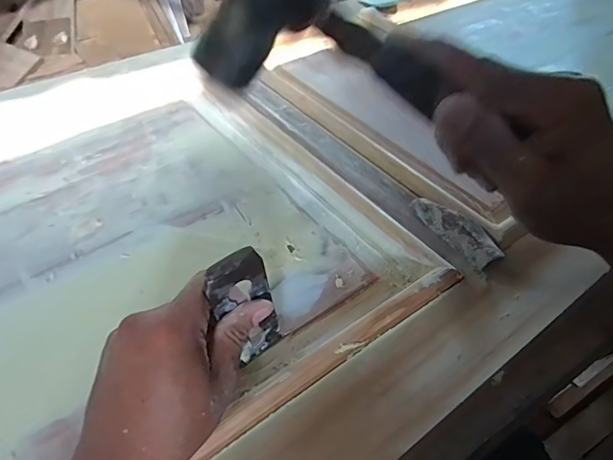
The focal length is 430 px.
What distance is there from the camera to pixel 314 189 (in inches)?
21.04

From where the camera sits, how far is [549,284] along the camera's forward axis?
1.199ft

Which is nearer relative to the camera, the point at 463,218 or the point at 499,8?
the point at 463,218

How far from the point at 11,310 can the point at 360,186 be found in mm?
369

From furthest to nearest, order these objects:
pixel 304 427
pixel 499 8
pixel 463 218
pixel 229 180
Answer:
pixel 499 8
pixel 229 180
pixel 463 218
pixel 304 427

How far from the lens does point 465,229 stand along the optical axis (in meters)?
0.418

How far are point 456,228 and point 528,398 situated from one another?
0.180 m

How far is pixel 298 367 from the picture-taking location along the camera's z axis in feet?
1.090

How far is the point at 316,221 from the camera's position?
1.637 ft

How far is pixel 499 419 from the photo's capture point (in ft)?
1.180

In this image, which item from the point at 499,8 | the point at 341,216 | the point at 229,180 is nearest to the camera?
the point at 341,216

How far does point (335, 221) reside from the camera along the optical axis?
0.495 m

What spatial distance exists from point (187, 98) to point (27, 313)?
1.336 feet

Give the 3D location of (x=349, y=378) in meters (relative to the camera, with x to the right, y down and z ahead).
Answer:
(0.036, 0.122, 0.337)

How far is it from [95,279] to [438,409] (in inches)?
13.76

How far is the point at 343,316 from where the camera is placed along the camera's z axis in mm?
400

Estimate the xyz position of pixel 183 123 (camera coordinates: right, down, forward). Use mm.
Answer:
(-168, -147, 674)

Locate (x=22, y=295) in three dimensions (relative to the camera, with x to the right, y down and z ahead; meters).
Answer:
(-0.263, 0.066, 0.454)

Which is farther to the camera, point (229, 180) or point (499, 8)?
point (499, 8)

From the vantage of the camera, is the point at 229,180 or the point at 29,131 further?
the point at 29,131

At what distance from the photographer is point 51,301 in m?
0.444

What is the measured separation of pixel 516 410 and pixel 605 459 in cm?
73.6

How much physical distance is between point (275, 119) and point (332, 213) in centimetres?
20.8
